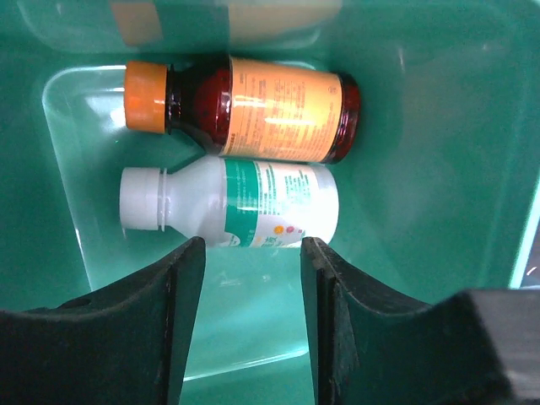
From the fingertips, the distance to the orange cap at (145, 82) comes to 8.0 centimeters.
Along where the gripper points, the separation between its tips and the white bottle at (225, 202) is 1.1 centimeters.
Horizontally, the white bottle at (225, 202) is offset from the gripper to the left.
